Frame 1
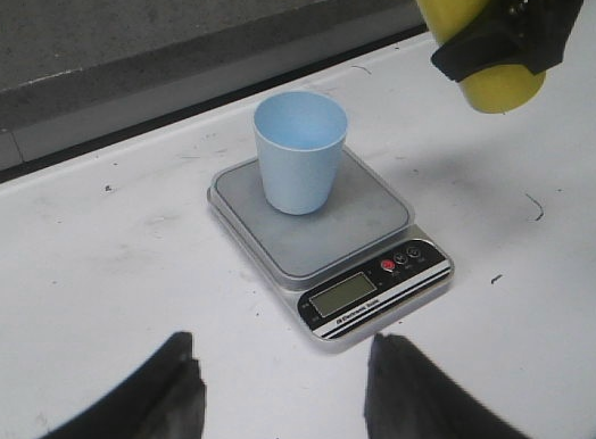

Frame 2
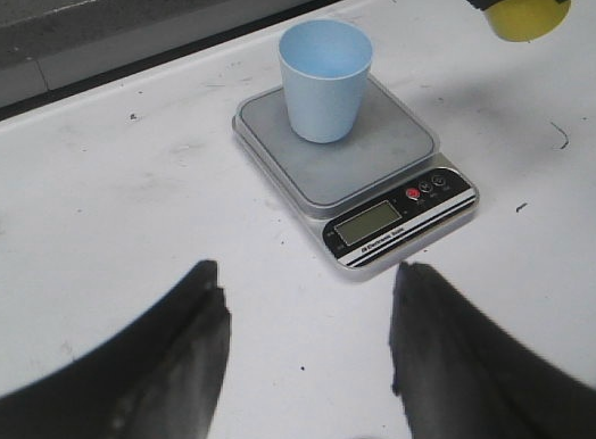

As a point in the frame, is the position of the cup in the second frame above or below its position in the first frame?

Above

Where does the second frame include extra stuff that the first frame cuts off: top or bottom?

Bottom

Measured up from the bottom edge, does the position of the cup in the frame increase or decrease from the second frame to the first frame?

Decrease

